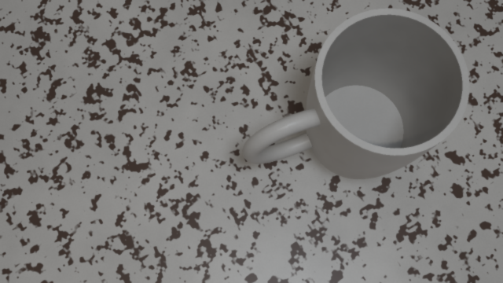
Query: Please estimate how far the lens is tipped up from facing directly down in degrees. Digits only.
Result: 14
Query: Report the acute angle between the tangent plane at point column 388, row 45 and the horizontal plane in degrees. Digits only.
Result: 88
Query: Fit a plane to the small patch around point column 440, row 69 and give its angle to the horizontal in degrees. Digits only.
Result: 89
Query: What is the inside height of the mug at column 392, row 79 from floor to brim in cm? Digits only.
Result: 10
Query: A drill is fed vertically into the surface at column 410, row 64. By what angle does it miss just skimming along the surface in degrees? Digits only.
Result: 3
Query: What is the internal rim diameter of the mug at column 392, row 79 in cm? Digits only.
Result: 7
